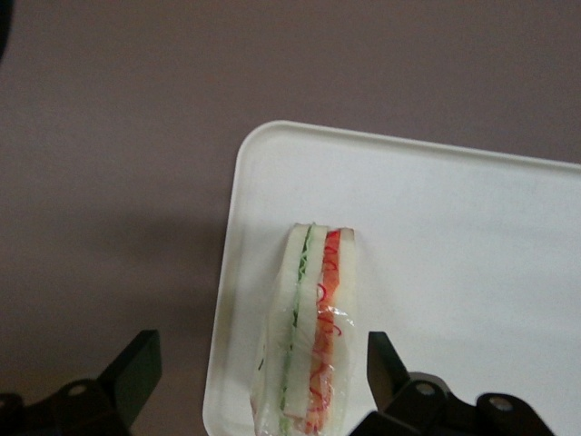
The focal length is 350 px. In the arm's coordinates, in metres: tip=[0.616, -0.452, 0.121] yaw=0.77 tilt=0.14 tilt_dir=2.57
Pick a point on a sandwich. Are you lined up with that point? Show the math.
Sandwich: at (313, 331)
Spot straight below the gripper: (275, 306)
Error right in the image ≈ 0.023 m
Error up in the image ≈ -0.012 m
Image right, in the arm's axes = (cos(yaw), sin(yaw)) = (cos(0.77), sin(0.77)) = (0.718, 0.696)
Image up, in the arm's axes = (-sin(yaw), cos(yaw)) = (-0.696, 0.718)
Move = error right × image right + error up × image up = 0.023 × (0.718, 0.696) + (-0.012) × (-0.696, 0.718) = (0.025, 0.007) m
Target = tip + move = (0.616, -0.452) + (0.025, 0.007) = (0.641, -0.445) m
Distance to move = √(0.025² + 0.007²) = 0.026 m
Lined up (within 0.02 m)? 0.026 ≥ 0.02, so no
